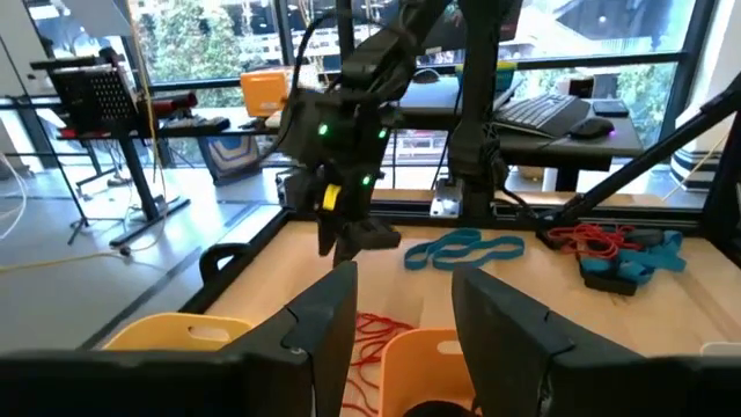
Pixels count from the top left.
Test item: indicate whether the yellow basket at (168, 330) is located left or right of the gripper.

Left

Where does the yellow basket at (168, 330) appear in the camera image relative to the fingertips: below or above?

Below

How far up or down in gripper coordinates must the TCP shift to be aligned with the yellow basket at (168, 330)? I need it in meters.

Down 0.187m

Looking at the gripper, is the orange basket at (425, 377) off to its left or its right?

Right

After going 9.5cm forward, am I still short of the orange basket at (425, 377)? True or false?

True

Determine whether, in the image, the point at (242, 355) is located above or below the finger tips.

Below

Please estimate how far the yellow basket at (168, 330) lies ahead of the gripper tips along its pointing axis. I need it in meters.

0.217m

